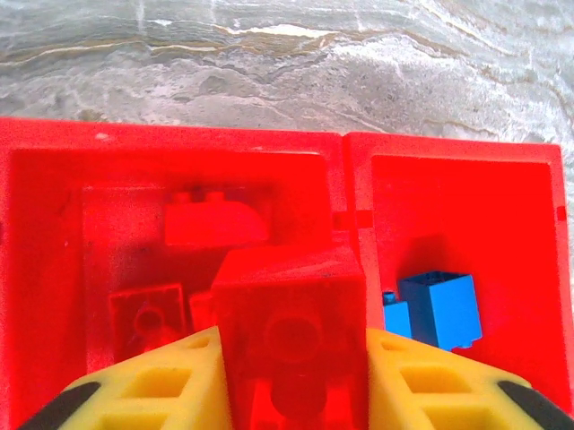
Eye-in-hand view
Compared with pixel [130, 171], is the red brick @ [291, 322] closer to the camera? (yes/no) yes
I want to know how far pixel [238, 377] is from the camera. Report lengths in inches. Pixel [238, 377] has a depth from the camera of 3.1in.
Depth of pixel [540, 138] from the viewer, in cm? Pixel [540, 138] lies at roughly 27.9cm from the camera.
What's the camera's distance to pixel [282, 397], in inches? The distance between the lens and pixel [282, 397] is 3.1in.
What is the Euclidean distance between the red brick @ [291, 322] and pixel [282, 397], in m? Straight-line distance, the red brick @ [291, 322] to pixel [282, 397]: 0.018m.
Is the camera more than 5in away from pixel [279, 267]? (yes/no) no
